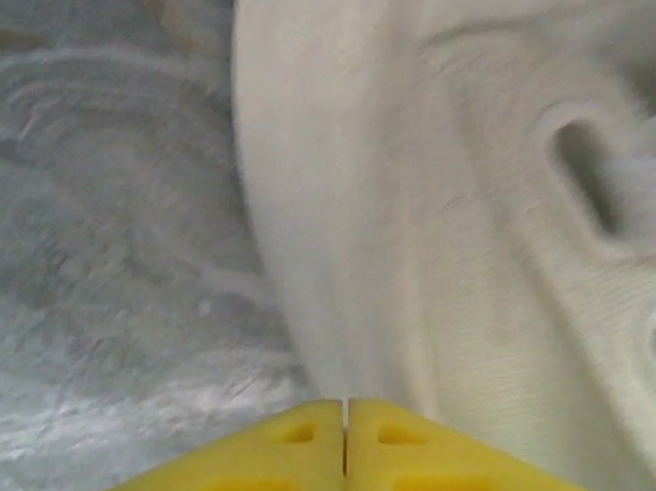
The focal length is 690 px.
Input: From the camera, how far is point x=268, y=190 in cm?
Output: roughly 10.4 centimetres
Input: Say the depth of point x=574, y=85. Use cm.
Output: roughly 8.7 centimetres
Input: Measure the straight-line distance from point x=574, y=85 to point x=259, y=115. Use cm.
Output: roughly 4.3 centimetres
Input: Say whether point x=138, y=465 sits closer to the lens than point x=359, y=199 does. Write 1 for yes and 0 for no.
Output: 0
